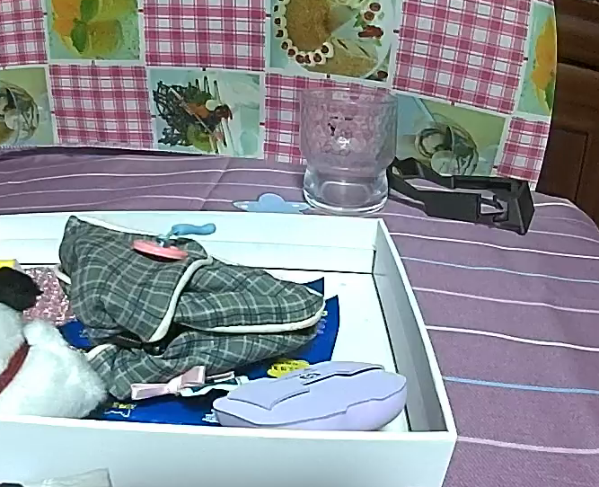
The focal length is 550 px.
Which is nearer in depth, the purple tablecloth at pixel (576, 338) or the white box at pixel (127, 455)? The white box.
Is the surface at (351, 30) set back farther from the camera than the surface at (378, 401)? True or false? True.
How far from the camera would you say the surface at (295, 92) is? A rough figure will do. Approx. 22 in.
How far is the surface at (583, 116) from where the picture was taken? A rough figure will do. Approx. 21 in.
